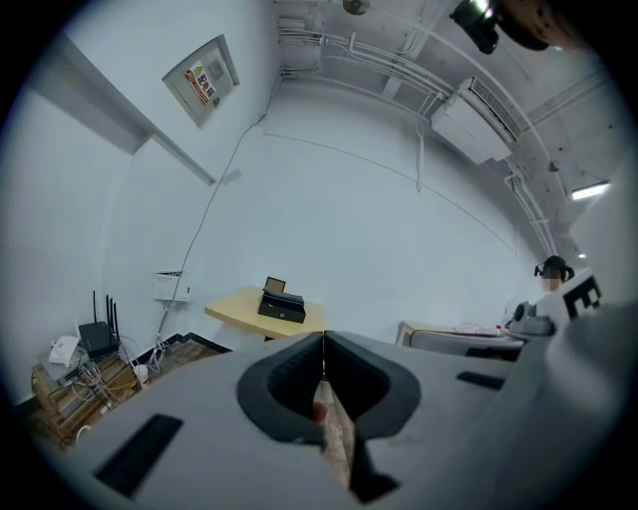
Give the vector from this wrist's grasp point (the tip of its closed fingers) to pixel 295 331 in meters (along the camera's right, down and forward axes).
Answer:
(-0.116, 0.286, 0.511)

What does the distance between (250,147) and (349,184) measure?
3.282 feet

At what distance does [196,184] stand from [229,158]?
14.41 inches

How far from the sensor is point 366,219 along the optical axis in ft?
4.10

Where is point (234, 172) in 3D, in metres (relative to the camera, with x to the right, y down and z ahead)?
(-0.720, -0.696, 1.082)

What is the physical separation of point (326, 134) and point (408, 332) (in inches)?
79.57

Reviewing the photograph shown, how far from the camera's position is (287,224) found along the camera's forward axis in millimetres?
1182

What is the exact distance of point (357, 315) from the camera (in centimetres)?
120.4

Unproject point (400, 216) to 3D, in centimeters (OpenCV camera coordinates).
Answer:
(75.0, -35.8, 128.6)

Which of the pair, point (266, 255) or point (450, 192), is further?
point (450, 192)

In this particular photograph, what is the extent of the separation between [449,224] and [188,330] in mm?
2841

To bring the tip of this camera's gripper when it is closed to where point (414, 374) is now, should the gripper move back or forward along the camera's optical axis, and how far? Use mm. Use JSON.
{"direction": "back", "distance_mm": 62}

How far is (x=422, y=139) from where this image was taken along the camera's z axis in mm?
1272

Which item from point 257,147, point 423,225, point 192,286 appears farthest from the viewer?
point 423,225

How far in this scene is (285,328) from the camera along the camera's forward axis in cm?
62.1

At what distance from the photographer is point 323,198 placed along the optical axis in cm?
122.1

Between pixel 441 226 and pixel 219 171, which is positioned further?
pixel 441 226

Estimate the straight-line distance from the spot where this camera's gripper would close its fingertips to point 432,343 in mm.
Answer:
98

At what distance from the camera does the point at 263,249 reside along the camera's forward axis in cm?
115.5

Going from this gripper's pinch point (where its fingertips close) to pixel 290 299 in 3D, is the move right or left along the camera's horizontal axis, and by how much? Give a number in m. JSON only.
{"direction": "left", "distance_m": 0.176}

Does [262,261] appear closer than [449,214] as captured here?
Yes

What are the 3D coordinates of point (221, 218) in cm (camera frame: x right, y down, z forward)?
(-83.2, -30.8, 112.9)

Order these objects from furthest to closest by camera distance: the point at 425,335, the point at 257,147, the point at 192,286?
the point at 257,147 > the point at 192,286 > the point at 425,335

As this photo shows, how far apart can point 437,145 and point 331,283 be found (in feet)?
7.25

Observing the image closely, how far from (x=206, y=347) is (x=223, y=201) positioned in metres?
1.33

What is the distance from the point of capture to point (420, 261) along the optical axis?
1286 mm

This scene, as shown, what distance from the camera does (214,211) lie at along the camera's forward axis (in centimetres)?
112.4
